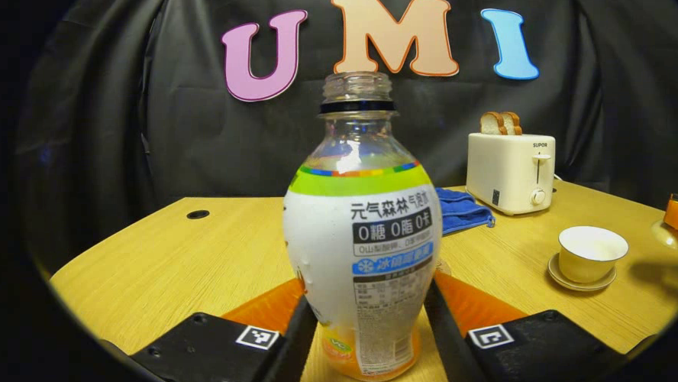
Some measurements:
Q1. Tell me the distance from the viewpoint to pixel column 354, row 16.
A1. 59.2cm

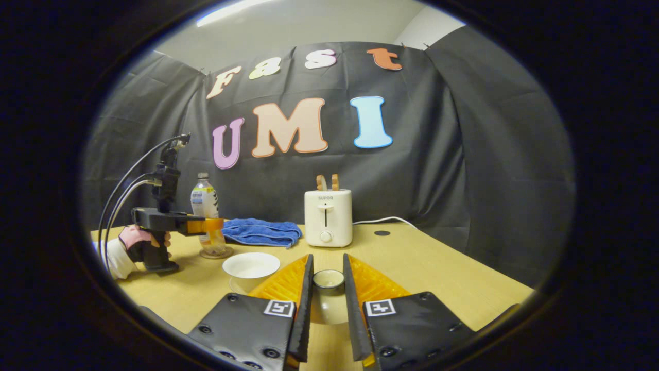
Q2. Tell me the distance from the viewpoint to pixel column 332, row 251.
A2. 43.8cm

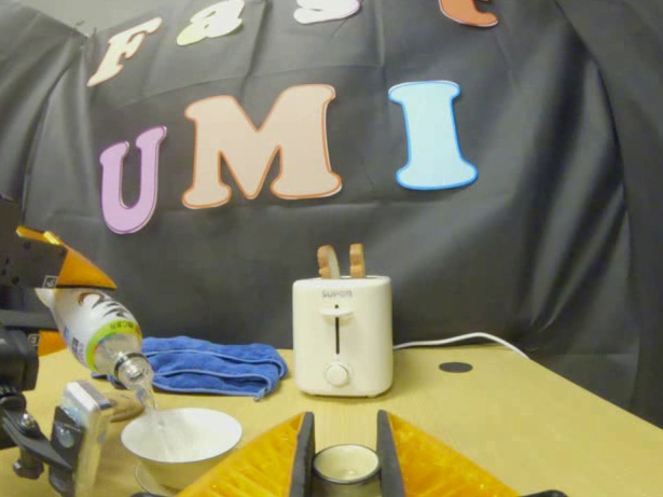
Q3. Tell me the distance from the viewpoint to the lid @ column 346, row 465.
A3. 10.9cm

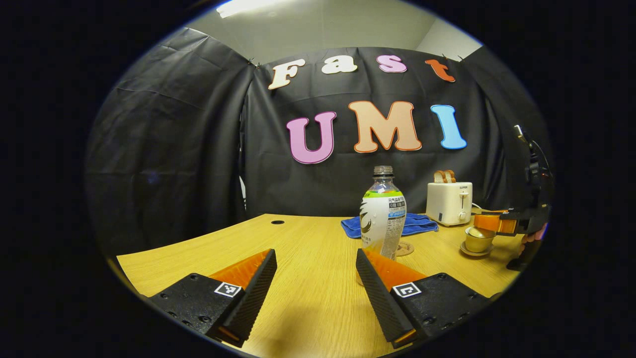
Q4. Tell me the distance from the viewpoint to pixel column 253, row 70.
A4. 110.7cm

